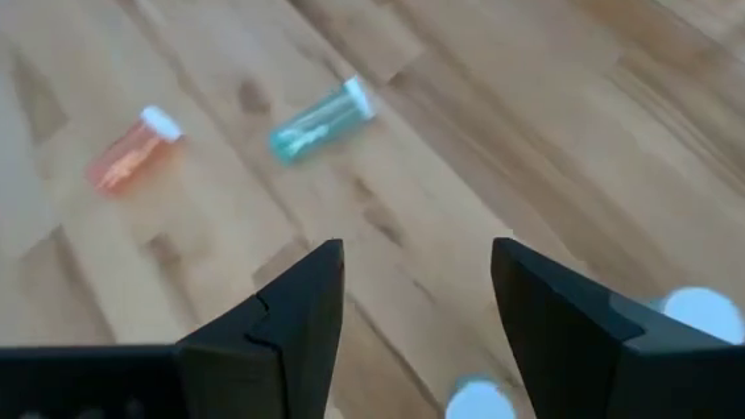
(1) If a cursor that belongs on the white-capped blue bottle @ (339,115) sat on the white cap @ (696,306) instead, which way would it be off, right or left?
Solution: right
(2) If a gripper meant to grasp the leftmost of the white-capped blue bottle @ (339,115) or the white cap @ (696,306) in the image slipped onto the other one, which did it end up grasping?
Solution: the white cap
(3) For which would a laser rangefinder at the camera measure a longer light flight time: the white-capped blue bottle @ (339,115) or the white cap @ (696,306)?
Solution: the white-capped blue bottle
